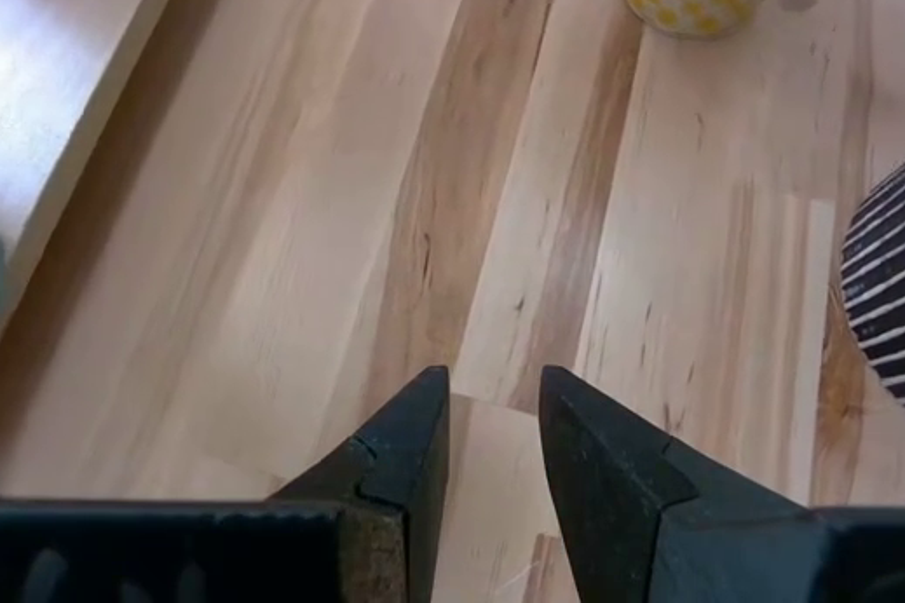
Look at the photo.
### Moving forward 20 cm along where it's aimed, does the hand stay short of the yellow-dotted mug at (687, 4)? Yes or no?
no

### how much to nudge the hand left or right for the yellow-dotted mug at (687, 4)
8.8 cm to the right

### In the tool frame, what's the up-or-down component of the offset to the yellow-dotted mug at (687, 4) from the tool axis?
9.0 cm up

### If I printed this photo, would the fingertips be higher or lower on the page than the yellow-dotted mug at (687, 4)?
lower

